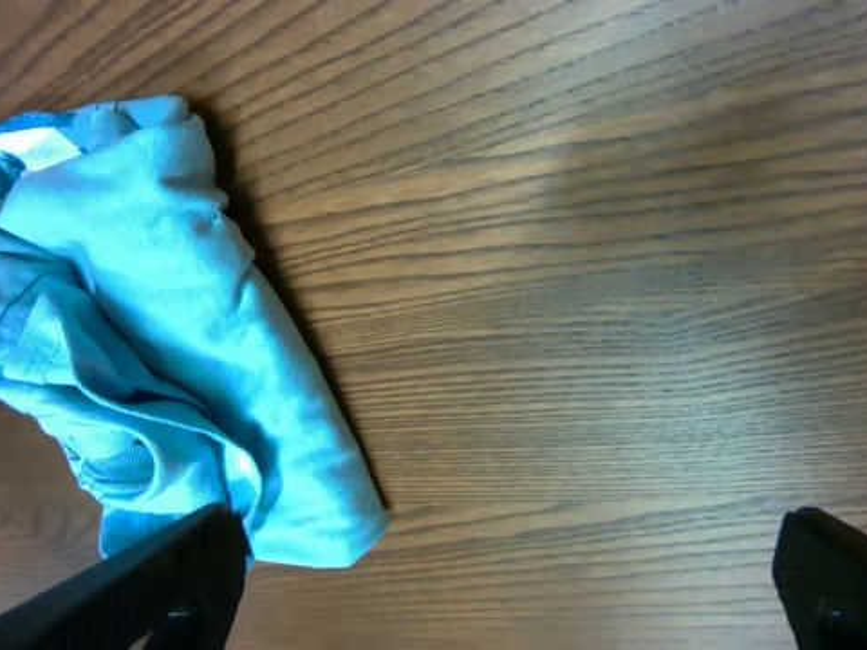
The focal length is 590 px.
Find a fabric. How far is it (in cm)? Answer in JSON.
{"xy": [111, 313], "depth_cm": 24.0}
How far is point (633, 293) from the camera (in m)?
0.223
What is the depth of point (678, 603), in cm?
28.1
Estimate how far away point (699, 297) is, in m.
0.216
